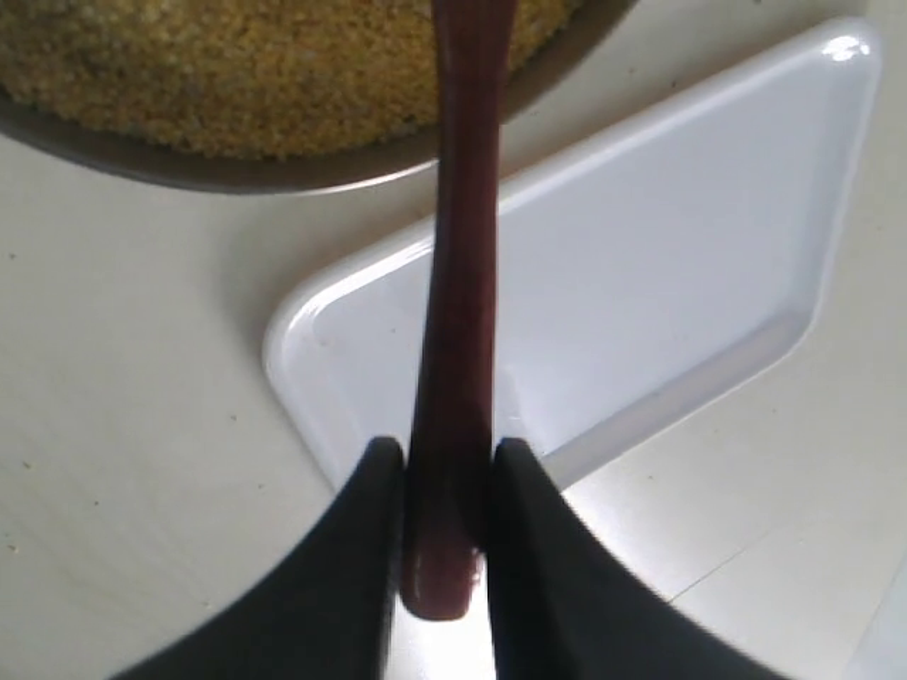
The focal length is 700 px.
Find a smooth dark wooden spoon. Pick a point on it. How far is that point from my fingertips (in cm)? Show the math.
Where the fingertips would meet: at (447, 495), depth: about 12.0 cm
Smooth dark wooden spoon: at (448, 466), depth: about 10.8 cm
Forward = object depth - fingertip depth = 10.8 - 12.0 = -1.2 cm
Right of the fingertips: about 0.0 cm
Down from the fingertips: about -0.8 cm
Distance = sqrt(forward^2 + right^2 + down^2) = sqrt((-1.2)^2 + 0.0^2 + (-0.8)^2) = 1.4 cm
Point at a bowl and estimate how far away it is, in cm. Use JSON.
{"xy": [115, 155], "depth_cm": 11.3}
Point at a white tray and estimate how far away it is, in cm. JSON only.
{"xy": [669, 244], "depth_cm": 30.1}
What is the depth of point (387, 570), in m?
0.08
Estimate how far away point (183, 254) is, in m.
0.20
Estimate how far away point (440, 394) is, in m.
0.11
